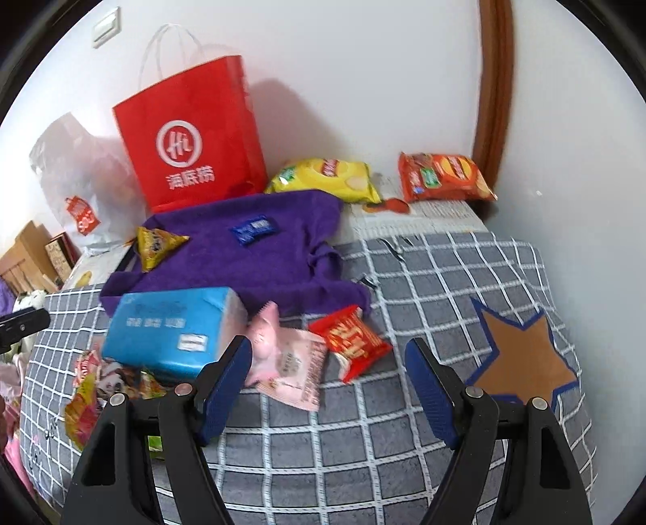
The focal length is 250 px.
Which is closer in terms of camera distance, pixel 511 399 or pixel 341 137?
pixel 511 399

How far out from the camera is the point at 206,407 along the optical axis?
2.46 inches

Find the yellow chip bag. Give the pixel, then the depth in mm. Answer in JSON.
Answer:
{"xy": [323, 177], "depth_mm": 395}

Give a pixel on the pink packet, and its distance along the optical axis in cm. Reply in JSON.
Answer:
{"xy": [288, 362], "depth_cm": 20.8}

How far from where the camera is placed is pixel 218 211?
38.4 cm

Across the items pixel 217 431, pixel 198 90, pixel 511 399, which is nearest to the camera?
pixel 217 431

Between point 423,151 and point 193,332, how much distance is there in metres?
0.523

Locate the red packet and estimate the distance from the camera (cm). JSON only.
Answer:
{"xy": [351, 339], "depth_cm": 21.4}

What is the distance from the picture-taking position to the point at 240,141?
1.024 ft

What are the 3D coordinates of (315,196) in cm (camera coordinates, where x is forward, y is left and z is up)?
(36.9, 1.9, 12.0)

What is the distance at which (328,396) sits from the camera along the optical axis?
0.658 ft

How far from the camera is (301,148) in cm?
44.5

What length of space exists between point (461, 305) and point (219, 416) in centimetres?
26.3

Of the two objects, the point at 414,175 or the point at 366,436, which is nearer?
the point at 366,436

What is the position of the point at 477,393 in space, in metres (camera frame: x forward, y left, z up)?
(0.066, -0.050, -0.040)

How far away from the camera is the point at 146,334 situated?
0.599 feet

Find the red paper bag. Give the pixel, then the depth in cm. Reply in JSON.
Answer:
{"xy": [194, 141], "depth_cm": 30.3}

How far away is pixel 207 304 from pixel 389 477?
0.214 metres

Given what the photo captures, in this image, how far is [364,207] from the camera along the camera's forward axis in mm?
401

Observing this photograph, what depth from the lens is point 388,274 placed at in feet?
0.943

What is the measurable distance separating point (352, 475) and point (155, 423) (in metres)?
0.163
